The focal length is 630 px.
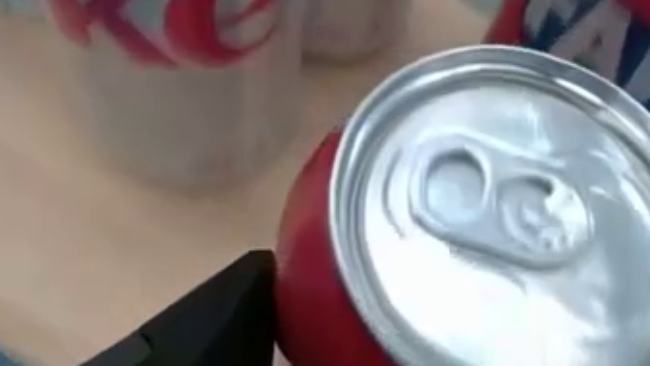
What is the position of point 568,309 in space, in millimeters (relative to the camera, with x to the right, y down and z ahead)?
(30, 16, 73)

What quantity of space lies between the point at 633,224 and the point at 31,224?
0.588ft

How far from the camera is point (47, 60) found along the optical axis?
0.228m

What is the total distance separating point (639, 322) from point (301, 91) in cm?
16.8

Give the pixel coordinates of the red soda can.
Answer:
(500,299)

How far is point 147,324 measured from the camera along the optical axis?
0.261ft

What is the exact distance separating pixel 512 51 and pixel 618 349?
0.043 metres

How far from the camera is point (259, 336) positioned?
0.090 m

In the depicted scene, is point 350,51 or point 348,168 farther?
point 350,51

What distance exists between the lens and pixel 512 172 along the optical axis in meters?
0.079

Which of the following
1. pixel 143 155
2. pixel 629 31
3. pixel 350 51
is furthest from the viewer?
pixel 350 51

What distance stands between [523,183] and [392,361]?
0.028 m

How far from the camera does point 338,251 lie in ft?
0.247

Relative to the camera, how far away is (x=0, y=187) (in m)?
0.208

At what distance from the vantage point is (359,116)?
0.267ft

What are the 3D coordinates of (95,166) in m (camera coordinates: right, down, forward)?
(-0.071, -0.005, 0.212)

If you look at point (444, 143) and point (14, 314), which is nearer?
point (444, 143)

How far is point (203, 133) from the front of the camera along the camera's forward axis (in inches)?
6.74
